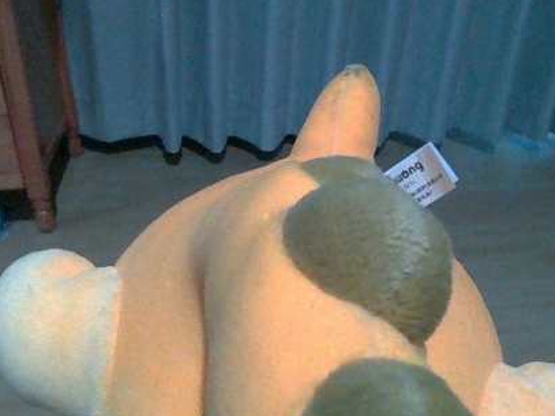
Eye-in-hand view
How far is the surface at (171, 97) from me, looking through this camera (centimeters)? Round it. 124 centimeters.
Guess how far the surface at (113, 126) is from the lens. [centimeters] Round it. 128 centimeters.
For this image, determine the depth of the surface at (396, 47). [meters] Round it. 1.23 meters.
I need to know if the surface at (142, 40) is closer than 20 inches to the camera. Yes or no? No.
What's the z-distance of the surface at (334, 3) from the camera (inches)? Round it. 46 inches.
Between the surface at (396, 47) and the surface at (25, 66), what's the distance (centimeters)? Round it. 78 centimeters.
